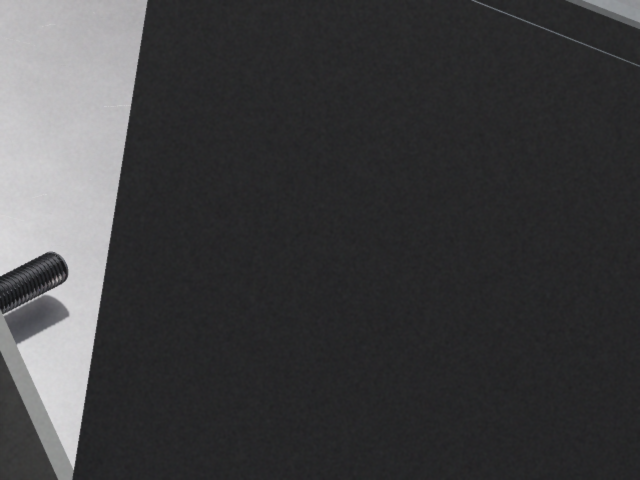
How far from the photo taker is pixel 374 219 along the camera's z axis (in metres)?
0.69

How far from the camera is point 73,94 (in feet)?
4.94

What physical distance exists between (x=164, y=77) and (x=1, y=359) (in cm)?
37.2

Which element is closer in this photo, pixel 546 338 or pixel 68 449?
pixel 546 338

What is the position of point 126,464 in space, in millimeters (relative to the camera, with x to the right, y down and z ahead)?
(-49, 57, 752)

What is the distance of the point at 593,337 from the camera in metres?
0.67

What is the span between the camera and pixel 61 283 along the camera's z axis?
1326 mm

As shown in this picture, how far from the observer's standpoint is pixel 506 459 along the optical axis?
0.69m

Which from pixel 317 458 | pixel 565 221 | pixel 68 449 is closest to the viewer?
pixel 565 221

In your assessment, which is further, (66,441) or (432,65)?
(66,441)

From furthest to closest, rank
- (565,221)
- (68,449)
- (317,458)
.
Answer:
(68,449), (317,458), (565,221)

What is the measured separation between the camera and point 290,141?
27.17 inches

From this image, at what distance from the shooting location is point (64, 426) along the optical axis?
4.071 ft

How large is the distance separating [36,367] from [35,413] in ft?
0.82

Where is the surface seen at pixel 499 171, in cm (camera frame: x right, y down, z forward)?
(4.0, -1.5, 66.4)

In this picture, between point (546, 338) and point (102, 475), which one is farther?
point (102, 475)

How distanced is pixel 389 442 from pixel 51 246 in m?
0.68

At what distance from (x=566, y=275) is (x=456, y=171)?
3.4 centimetres

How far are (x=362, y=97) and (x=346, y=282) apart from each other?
0.05m

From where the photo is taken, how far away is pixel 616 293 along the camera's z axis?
660mm

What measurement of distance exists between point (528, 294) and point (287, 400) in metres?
0.08

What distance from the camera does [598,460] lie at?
0.68 meters

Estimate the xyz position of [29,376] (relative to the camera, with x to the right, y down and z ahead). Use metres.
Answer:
(-0.103, 0.048, 1.047)
